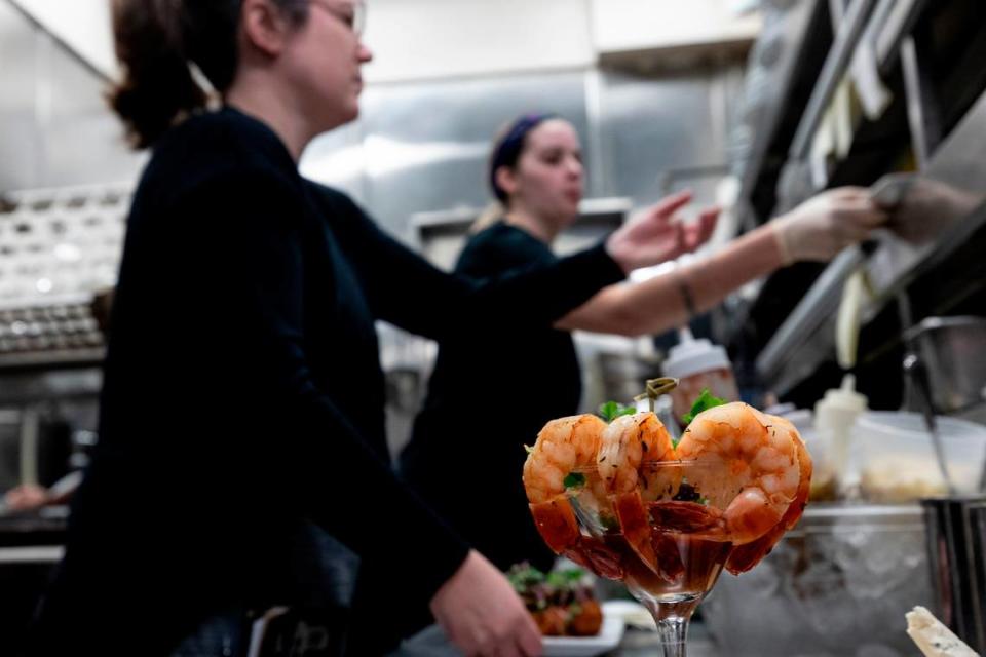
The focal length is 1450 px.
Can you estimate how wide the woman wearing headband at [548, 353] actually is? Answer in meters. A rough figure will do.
0.4 m
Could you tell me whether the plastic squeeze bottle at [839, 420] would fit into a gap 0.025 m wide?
No
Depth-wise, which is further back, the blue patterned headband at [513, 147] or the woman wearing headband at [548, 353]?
The blue patterned headband
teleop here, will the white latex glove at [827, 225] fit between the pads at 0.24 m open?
Yes
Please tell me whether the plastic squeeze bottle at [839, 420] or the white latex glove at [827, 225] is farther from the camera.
The white latex glove
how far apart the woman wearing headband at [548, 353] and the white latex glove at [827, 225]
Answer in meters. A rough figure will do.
0.6 m
